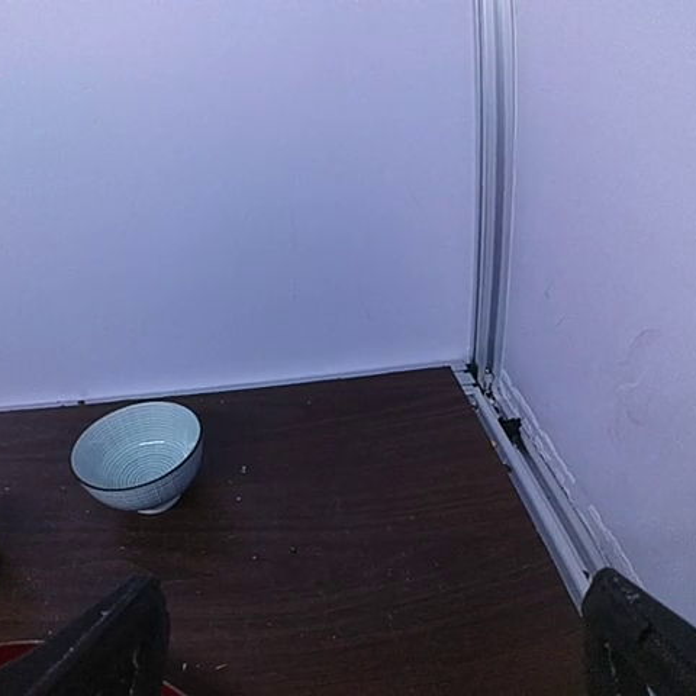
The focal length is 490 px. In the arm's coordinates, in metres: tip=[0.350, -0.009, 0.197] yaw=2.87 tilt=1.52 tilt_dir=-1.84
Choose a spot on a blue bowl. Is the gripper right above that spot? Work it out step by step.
Blue bowl: pixel (138, 454)
Going straight down, the gripper lands: below the image
Error right in the image ≈ -0.206 m
Error up in the image ≈ 0.241 m
Image right, in the arm's axes = (cos(yaw), sin(yaw)) = (cos(2.87), sin(2.87)) = (-0.963, 0.268)
Image up, in the arm's axes = (-sin(yaw), cos(yaw)) = (-0.268, -0.963)
Move = error right * image right + error up * image up = -0.206 * (-0.963, 0.268) + 0.241 * (-0.268, -0.963) = (0.134, -0.287) m
Goal = tip + move = (0.350, -0.009) + (0.134, -0.287) = (0.484, -0.296) m
Length of the move = sqrt(0.134^2 + (-0.287)^2) = 0.317 m
Lined up (within 0.02 m)? 0.317 >= 0.02, so no
